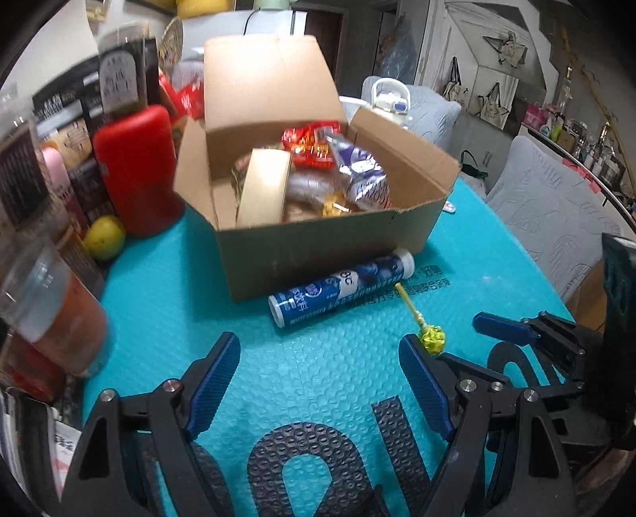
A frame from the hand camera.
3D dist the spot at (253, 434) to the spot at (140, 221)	26.4 cm
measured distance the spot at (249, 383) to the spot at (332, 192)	23.3 cm
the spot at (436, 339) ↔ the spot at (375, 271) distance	8.2 cm
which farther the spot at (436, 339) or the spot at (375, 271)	the spot at (375, 271)
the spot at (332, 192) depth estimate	29.2 cm
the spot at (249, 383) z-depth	16.6 cm
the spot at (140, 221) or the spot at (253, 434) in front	the spot at (253, 434)
